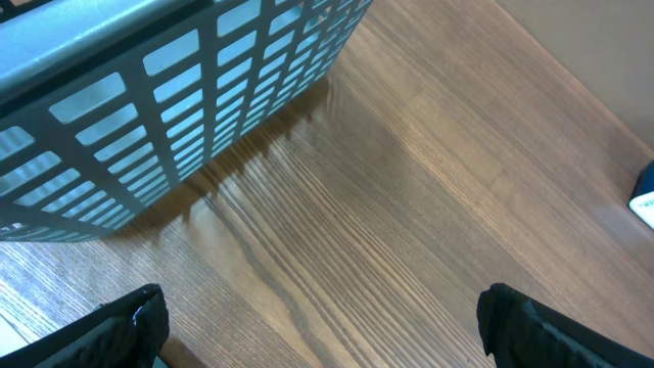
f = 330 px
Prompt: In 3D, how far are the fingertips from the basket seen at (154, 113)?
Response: The separation between the fingertips and the basket seen at (154, 113) measures 136 millimetres.

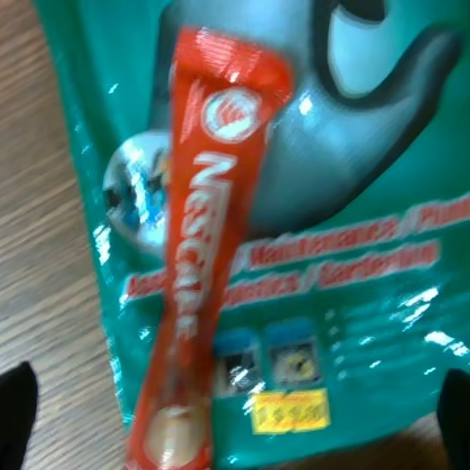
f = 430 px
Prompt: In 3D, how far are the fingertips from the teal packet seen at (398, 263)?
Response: The separation between the fingertips and the teal packet seen at (398, 263) measures 67 millimetres.

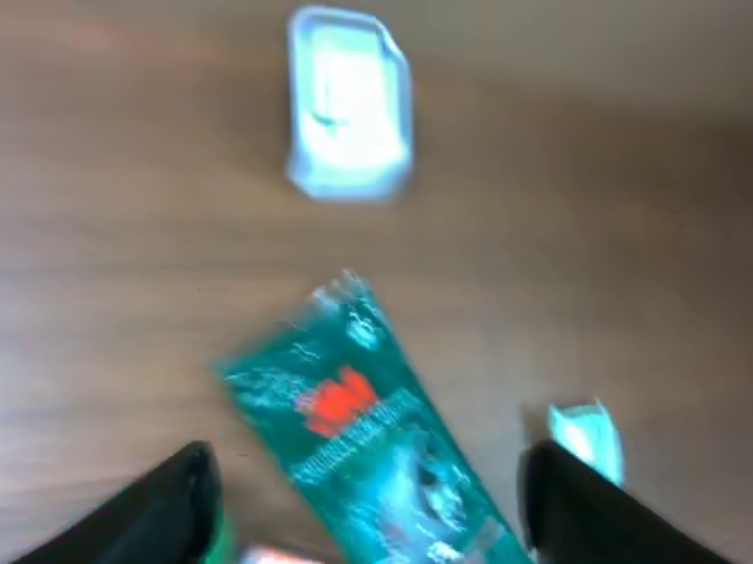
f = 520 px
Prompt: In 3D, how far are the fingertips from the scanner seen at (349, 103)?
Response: The separation between the fingertips and the scanner seen at (349, 103) measures 373 millimetres.

